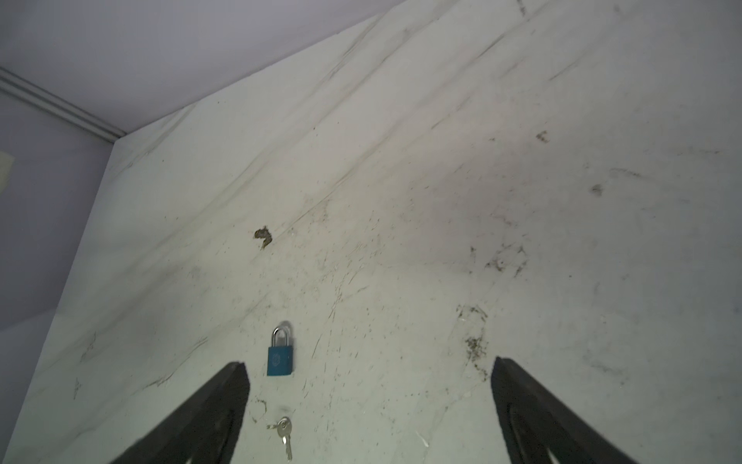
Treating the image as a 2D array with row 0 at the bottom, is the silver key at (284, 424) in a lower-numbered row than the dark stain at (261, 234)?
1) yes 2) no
1
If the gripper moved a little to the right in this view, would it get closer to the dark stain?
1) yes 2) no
2
